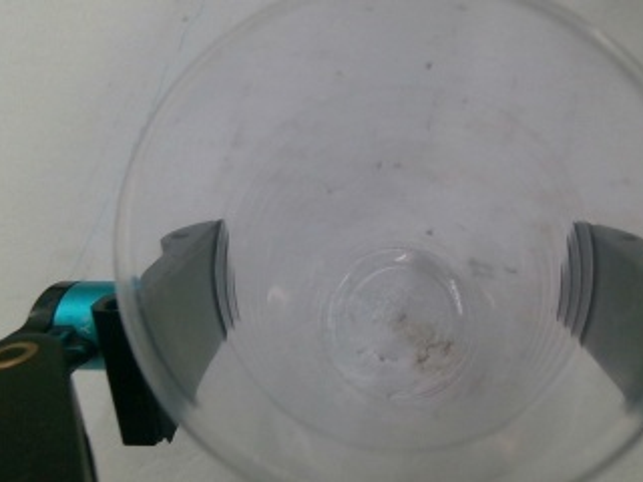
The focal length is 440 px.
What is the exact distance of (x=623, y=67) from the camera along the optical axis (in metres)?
0.157

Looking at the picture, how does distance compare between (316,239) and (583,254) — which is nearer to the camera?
(583,254)

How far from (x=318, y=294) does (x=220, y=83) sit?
3.78 inches

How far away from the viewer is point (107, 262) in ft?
0.525

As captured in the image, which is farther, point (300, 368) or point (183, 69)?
point (183, 69)

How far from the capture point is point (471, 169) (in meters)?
0.152

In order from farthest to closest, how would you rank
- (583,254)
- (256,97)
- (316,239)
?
(256,97), (316,239), (583,254)

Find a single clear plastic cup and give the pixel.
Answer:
[404, 129]

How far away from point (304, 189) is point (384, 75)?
0.057 meters

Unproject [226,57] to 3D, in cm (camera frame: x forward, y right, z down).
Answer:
(18.3, -3.9, -7.6)

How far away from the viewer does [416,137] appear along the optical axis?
0.159 metres

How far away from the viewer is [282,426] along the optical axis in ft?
0.387

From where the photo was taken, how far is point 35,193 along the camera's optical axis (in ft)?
0.569

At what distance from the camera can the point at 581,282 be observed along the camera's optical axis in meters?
0.123

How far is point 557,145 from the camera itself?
0.493ft

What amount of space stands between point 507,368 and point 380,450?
46 millimetres

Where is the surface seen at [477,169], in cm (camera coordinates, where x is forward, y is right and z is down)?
(15.2, 5.6, -2.6)

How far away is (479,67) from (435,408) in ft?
0.416
